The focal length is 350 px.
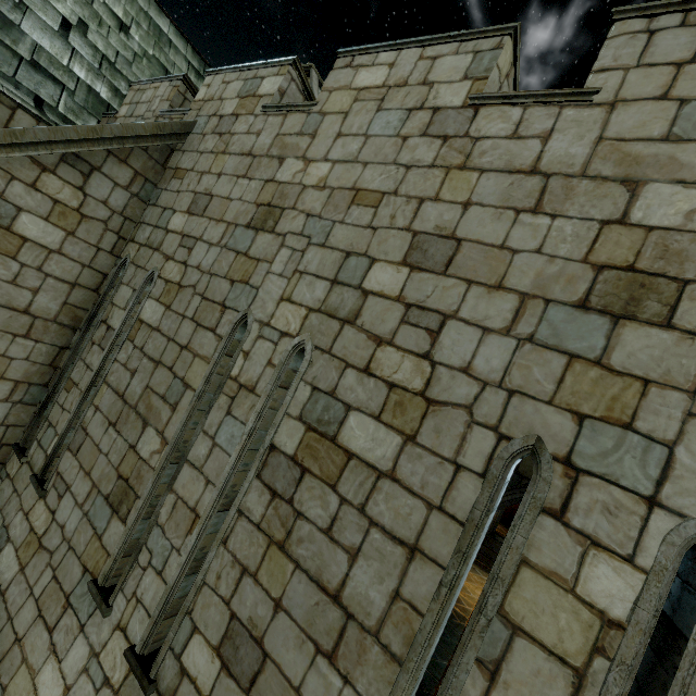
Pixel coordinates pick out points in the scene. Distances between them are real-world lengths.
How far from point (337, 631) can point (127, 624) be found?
254cm

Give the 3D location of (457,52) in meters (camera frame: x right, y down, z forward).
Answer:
(1.20, -3.23, 3.81)

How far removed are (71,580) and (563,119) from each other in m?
7.16

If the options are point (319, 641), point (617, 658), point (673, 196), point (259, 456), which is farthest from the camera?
point (259, 456)

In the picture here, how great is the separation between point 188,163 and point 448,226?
486 centimetres

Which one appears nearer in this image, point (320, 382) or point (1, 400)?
point (320, 382)

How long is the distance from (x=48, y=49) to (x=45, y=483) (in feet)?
29.9

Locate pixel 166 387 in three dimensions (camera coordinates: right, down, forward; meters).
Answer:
(-2.31, 0.51, 4.45)

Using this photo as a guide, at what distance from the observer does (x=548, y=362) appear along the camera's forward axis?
2543mm

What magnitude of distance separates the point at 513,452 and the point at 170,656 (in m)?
3.70

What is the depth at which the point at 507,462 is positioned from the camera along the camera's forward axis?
8.15 feet

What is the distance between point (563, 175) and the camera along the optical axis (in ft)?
9.43

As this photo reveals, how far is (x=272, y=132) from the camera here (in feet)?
16.3

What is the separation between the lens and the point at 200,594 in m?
3.34

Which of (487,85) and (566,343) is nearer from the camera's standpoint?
(566,343)

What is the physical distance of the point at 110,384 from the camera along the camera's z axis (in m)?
5.04

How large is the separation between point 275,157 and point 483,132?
2746 millimetres

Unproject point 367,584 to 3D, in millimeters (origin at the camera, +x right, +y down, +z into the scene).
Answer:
(147, 1821, 2680)

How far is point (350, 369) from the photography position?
3283 mm

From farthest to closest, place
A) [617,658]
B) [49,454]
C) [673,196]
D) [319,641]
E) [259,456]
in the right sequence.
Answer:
[49,454] > [259,456] > [319,641] > [673,196] > [617,658]

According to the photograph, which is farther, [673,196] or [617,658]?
[673,196]

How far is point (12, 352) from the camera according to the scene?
17.7 ft

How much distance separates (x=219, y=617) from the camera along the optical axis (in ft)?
10.4
